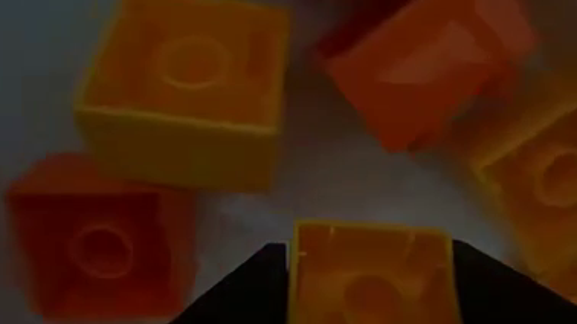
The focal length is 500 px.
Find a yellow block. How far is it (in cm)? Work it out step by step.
Pixel: (180, 95)
Edge pixels: (85, 79), (281, 102)
Size in the image = √((281 - 85)² + (102 - 79)²) = 197 px
Physical size ≈ 3.3 cm
Depth = focal length · physical size / size in the image = 500 · 3.3 / 197 = 8.4 cm
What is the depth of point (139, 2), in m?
0.09
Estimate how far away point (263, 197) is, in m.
0.13
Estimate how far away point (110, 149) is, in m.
0.09
